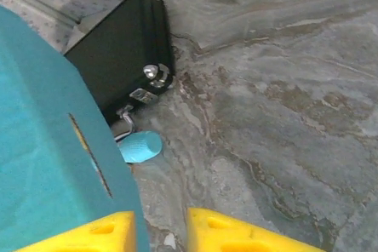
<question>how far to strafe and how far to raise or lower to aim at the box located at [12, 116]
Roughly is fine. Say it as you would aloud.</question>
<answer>left: two inches; up: one inch</answer>
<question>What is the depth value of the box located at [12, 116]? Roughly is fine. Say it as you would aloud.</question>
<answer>five inches</answer>
